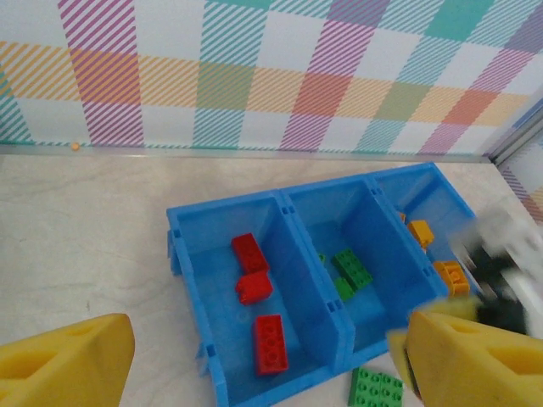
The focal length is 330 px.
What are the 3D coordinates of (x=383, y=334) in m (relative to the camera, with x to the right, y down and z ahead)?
(0.173, 0.193, 0.492)

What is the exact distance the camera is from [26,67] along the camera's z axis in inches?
17.85

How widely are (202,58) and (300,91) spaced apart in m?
0.180

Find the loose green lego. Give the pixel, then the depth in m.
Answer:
(376, 389), 0.426 m

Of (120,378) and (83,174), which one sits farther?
(83,174)

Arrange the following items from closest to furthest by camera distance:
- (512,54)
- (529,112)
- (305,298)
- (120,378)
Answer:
(120,378), (305,298), (512,54), (529,112)

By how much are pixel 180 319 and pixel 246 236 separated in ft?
0.483

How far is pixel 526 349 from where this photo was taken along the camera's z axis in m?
0.069

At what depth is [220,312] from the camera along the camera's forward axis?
0.455 meters

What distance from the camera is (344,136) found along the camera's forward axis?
70.1cm

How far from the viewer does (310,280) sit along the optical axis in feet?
1.318

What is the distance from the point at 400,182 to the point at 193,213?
0.362 m

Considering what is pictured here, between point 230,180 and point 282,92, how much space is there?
17.7cm

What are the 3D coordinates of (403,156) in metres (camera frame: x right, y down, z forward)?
(0.322, -0.113, 0.782)

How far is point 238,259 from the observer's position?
1.602 ft

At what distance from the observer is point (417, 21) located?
0.514 metres

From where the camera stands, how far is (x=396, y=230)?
46.8 centimetres

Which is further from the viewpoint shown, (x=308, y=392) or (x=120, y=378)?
(x=308, y=392)
